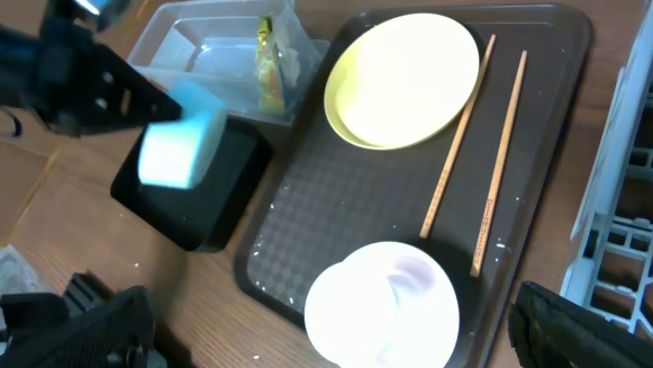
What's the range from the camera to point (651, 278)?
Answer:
10.0 inches
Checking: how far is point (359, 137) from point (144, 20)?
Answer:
29.0 inches
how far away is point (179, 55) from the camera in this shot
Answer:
25.7 inches
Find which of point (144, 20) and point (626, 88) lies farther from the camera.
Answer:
Point (144, 20)
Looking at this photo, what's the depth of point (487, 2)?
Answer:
16.6 inches
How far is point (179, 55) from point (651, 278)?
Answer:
27.6 inches
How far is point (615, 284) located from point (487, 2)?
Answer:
12.8 inches
